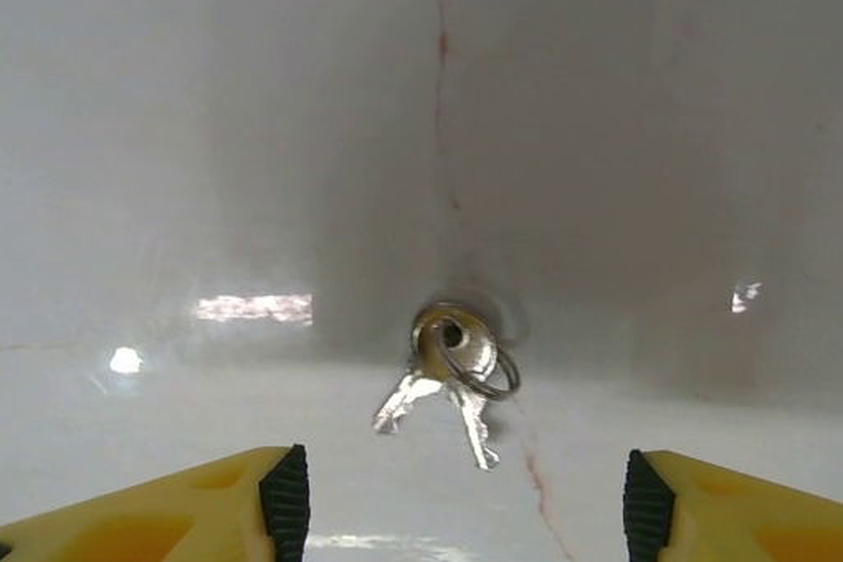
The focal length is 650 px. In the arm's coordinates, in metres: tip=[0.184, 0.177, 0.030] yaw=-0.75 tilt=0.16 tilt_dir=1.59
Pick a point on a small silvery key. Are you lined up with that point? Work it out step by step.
Small silvery key: pixel (455, 354)
Going straight down, the gripper lands at: (479, 402)
Error right in the image ≈ -0.004 m
Error up in the image ≈ 0.010 m
Image right, in the arm's axes = (cos(yaw), sin(yaw)) = (cos(-0.75), sin(-0.75)) = (0.732, -0.682)
Image up, in the arm's axes = (-sin(yaw), cos(yaw)) = (0.682, 0.732)
Move = error right × image right + error up × image up = -0.004 × (0.732, -0.682) + 0.010 × (0.682, 0.732) = (0.004, 0.010) m
New position = tip + move = (0.184, 0.177) + (0.004, 0.010) = (0.188, 0.187) m
Length of the move = √(0.004² + 0.010²) = 0.011 m
Lined up (within 0.02 m)? 0.011 < 0.02, so yes
